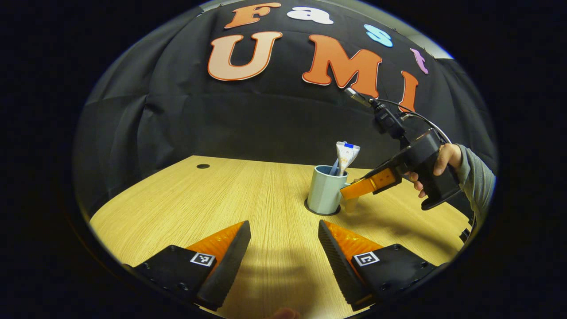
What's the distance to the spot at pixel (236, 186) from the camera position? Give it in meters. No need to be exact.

About 0.39 meters

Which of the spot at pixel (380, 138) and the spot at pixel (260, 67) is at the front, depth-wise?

The spot at pixel (260, 67)

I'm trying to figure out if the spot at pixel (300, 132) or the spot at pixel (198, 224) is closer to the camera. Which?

The spot at pixel (198, 224)

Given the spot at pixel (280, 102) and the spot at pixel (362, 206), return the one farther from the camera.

The spot at pixel (280, 102)

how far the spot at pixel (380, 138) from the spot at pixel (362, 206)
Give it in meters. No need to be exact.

About 0.46 meters

